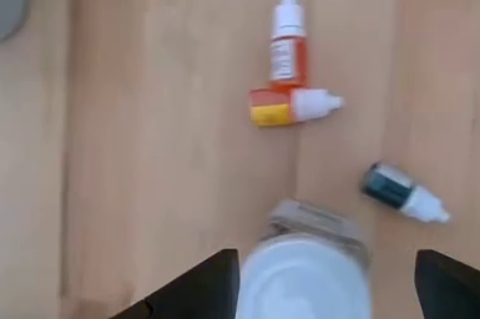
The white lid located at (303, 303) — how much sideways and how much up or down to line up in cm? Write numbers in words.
one centimetre left; two centimetres down

